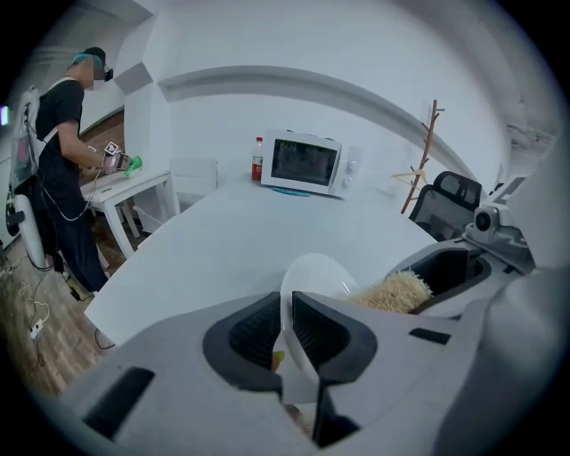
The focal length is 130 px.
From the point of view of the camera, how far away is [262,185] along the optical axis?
0.63 metres

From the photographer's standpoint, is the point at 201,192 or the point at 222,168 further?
the point at 222,168

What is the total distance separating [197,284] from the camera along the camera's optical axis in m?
0.16

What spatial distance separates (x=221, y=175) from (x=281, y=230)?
96.7 cm

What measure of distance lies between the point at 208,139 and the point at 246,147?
31.9cm

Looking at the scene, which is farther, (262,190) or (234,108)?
(234,108)

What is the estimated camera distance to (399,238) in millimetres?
373

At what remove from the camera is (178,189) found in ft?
2.48

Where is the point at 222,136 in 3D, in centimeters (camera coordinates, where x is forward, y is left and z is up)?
(85.5, 47.5, 69.3)

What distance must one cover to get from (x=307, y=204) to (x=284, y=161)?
0.710ft

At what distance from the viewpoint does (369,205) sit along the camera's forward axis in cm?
64.4

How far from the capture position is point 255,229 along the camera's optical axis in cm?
29.9

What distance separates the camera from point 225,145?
890 mm

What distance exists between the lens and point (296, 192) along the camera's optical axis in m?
0.58

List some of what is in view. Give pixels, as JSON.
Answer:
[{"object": "white plate", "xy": [320, 272]}]

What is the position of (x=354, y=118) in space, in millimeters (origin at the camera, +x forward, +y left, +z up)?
(769, -516, 818)

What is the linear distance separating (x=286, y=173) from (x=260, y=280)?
493 mm
